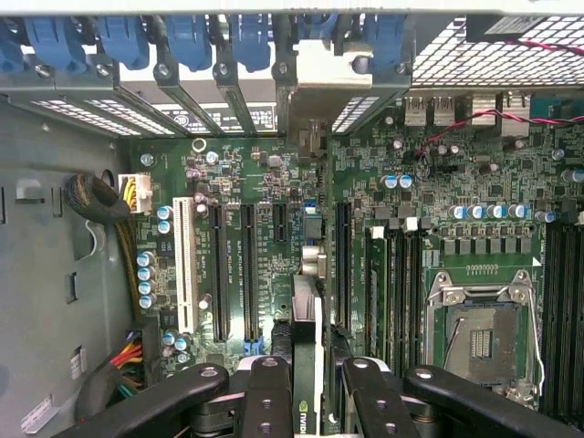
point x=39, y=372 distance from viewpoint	15.3 centimetres
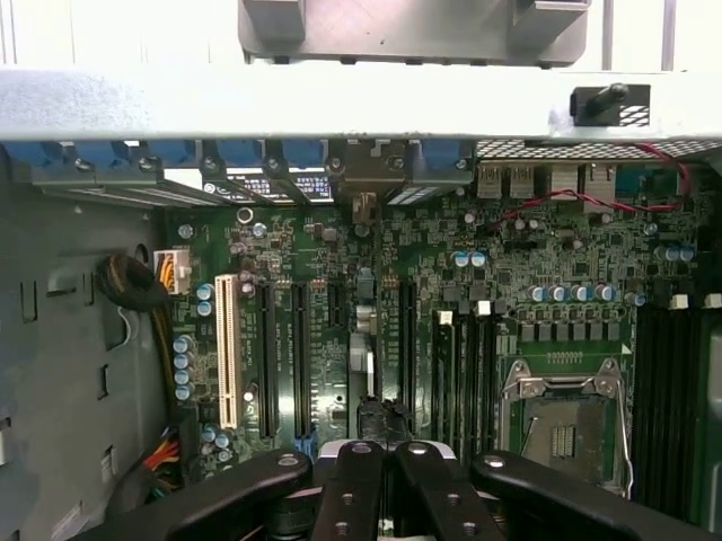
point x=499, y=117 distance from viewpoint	10.4 centimetres
